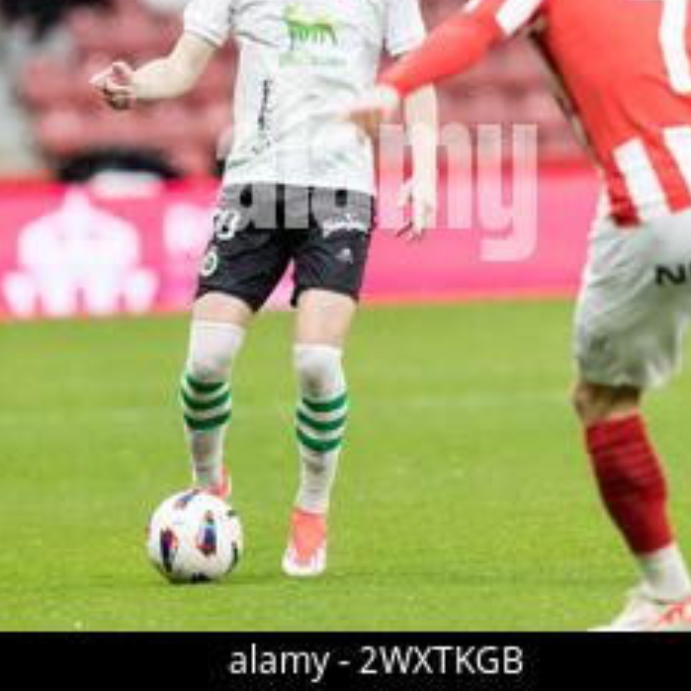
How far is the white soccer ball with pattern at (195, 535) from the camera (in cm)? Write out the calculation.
Edge pixels: (146, 535), (244, 535)
Actual size ≈ 30.3 cm
Size in pixels = 244 − 146 = 98 px
Focal length ≈ 3260 px
Distance from the camera = focal length × actual size / size in pixels = 3260 × 30.3 / 98 = 1007.9 cm
